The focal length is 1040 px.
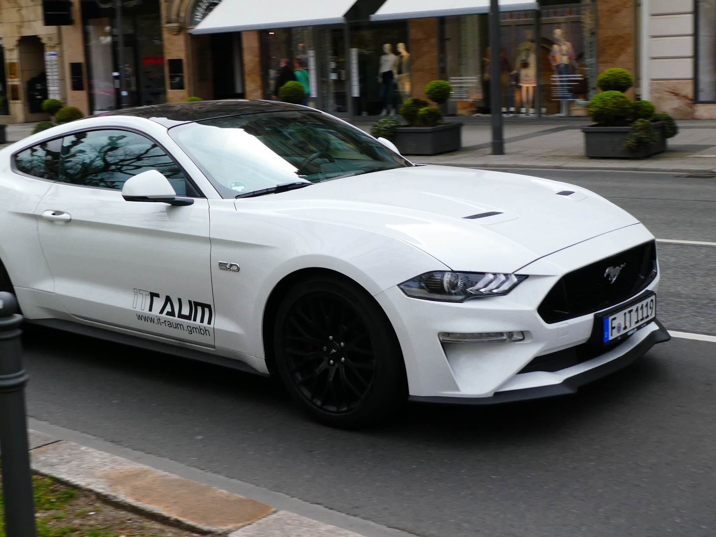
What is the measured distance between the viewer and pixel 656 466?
4.26 meters

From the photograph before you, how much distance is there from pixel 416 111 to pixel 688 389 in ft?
44.7

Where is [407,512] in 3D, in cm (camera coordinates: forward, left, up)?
(401, -19, -92)

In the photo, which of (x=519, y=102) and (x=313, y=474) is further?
(x=519, y=102)

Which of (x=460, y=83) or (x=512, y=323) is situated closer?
(x=512, y=323)

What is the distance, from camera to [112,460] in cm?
440

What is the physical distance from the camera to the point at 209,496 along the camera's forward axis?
13.1 ft

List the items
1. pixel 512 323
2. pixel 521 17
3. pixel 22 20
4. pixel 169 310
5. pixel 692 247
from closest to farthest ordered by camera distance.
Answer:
pixel 512 323
pixel 169 310
pixel 692 247
pixel 521 17
pixel 22 20

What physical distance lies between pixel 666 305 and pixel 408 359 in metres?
2.97

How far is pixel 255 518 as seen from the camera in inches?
148

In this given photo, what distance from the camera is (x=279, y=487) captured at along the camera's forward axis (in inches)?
169

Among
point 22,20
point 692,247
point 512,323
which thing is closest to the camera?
point 512,323

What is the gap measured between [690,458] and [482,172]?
7.12 ft

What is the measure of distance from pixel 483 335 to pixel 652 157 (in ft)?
41.0

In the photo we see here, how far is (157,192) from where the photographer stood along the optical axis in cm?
513

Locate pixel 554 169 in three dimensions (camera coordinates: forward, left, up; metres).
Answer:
(15.33, -2.89, 1.46)

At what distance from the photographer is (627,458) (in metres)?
4.35

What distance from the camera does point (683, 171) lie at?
47.1ft

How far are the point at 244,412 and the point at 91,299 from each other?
3.83 feet

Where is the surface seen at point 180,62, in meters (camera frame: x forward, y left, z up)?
(30.84, 5.31, 6.15)

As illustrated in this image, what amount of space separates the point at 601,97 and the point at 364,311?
41.1 ft

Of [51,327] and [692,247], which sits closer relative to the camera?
[51,327]

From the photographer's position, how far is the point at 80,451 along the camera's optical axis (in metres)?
4.50
